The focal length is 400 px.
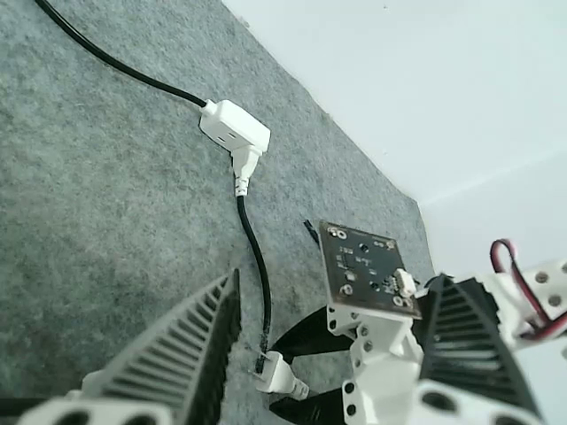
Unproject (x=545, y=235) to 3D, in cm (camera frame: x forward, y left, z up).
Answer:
(61.7, -40.7, -3.4)

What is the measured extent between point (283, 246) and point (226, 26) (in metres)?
0.230

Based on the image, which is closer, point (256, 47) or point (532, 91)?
point (256, 47)

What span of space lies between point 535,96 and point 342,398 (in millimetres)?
559

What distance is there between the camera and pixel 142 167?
0.773 feet

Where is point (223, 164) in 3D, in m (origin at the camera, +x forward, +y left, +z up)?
(0.304, 0.044, 0.038)

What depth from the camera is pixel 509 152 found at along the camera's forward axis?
674 mm

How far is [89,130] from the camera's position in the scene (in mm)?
215

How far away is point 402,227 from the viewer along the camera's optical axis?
64.4cm

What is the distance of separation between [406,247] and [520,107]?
263 millimetres

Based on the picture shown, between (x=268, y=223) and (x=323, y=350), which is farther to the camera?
(x=268, y=223)

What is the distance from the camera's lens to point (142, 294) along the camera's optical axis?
0.667 feet

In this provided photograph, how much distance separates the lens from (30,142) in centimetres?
18.5

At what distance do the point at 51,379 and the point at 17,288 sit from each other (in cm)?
3.8

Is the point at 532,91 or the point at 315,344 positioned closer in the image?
the point at 315,344

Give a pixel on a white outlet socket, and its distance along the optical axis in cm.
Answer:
[231, 128], 28.8 cm

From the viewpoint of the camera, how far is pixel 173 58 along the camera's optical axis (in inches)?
11.93

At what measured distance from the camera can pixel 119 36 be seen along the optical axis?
0.262m
